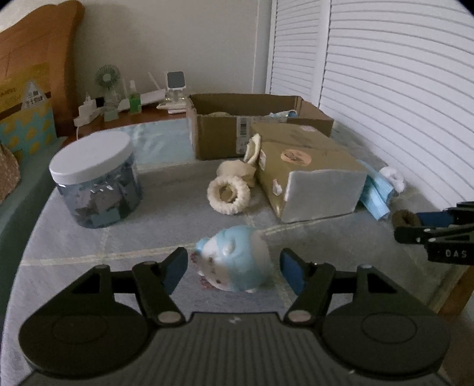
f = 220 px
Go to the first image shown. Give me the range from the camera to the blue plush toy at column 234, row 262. 12 centimeters from the camera.
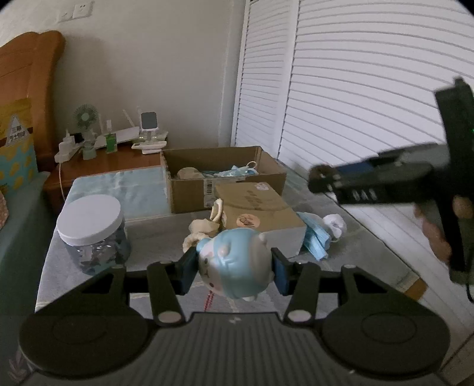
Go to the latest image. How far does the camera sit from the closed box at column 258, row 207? I'd estimate 31 centimeters.
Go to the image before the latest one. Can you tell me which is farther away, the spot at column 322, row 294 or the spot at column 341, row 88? The spot at column 341, row 88 sits farther back.
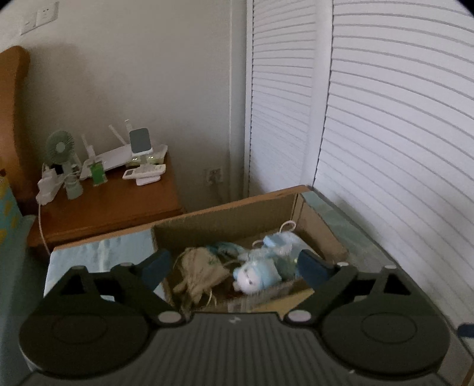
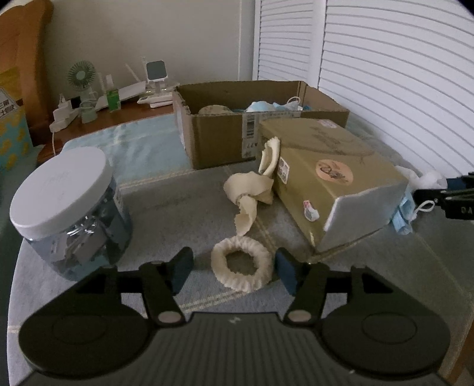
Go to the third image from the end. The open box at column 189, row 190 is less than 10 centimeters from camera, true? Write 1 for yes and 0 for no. 0
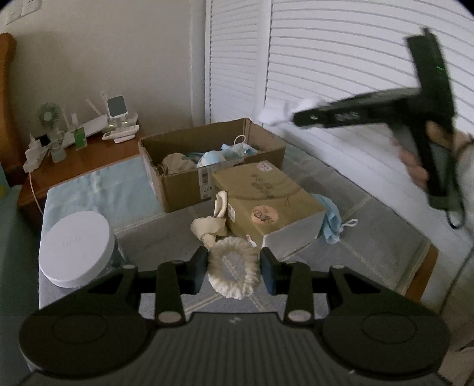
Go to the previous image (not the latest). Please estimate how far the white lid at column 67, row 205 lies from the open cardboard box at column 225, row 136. Roughly 17 centimeters.
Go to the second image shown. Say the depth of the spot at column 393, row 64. About 27 centimeters.
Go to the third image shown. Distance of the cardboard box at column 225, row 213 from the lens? Maybe 31 centimeters.
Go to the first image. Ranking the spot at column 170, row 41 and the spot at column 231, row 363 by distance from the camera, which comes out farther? The spot at column 170, row 41 is the more distant one.
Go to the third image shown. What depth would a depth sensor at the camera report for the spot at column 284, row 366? About 4 centimeters.
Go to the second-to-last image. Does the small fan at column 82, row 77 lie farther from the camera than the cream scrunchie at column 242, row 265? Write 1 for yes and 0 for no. 1
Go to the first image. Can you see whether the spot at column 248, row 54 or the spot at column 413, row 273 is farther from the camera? The spot at column 248, row 54 is deeper.
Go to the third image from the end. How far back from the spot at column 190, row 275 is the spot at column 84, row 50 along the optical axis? By about 26 centimeters.
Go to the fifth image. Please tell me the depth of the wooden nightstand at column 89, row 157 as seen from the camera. Roughly 58 centimeters.
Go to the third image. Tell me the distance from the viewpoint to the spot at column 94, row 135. Roughly 69 centimeters.
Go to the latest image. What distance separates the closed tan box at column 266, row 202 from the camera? 25 centimeters.
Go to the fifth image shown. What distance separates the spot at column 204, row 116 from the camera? Roughly 103 centimeters.
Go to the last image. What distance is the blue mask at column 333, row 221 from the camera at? Maybe 28 centimeters.
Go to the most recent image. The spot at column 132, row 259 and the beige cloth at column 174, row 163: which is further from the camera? That's the beige cloth at column 174, row 163.
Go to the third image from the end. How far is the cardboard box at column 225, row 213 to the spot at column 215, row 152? Estimated: 68 centimeters.
